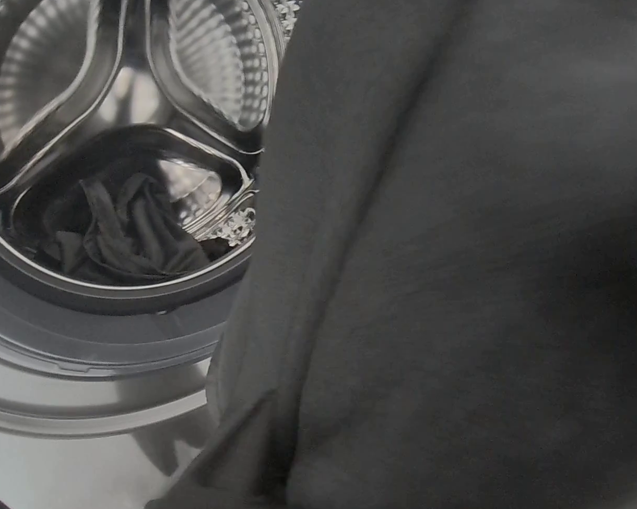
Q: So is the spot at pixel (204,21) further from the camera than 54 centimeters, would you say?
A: no
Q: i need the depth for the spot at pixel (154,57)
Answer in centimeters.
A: Estimated at 27.0 centimeters.
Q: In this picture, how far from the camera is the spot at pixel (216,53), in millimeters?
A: The depth is 335 millimeters.
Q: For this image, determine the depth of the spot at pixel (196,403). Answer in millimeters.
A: The spot at pixel (196,403) sits about 214 millimeters away.
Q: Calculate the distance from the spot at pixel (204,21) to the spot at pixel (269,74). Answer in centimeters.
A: Around 14.7 centimeters.
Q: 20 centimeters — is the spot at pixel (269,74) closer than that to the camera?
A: no
